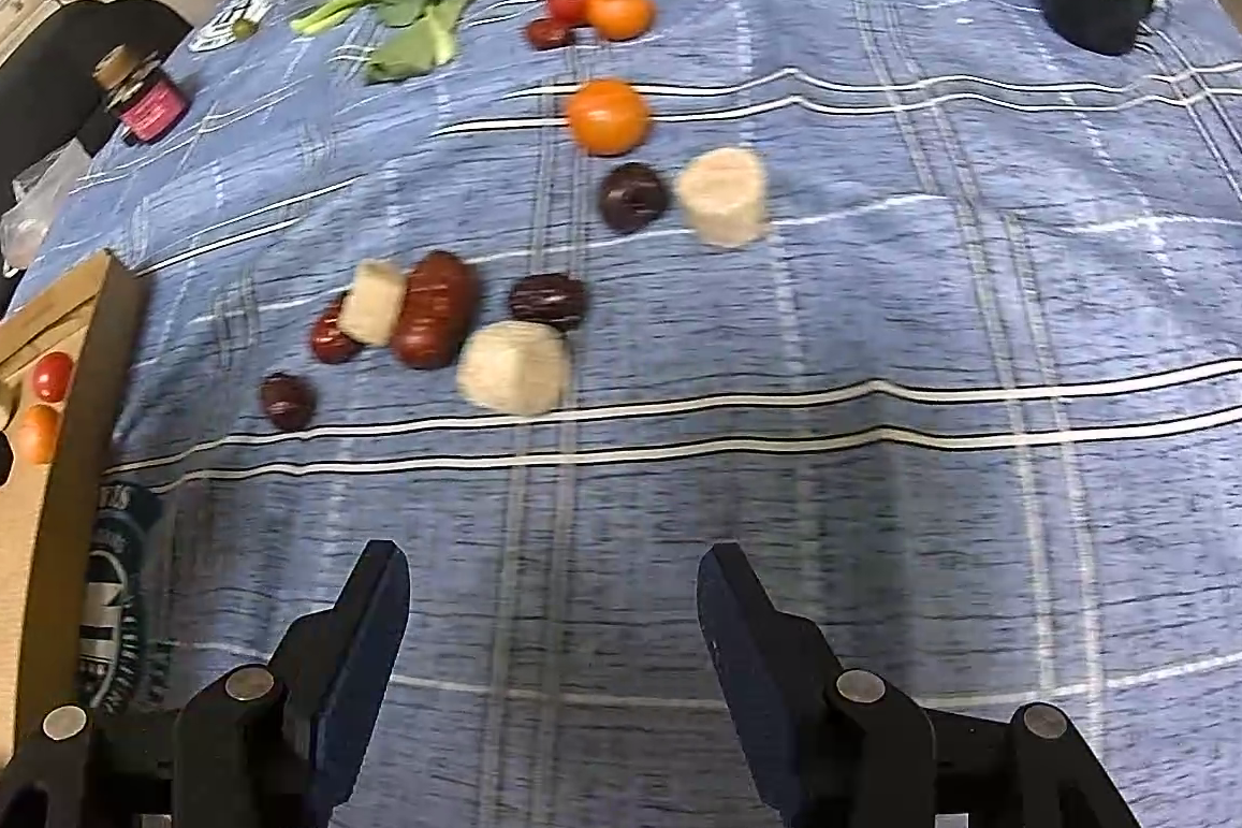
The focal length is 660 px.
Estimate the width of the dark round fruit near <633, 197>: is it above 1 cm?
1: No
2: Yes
2
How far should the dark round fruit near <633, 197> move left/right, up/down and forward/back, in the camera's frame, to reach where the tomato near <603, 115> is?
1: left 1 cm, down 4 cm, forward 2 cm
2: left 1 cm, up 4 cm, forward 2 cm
2
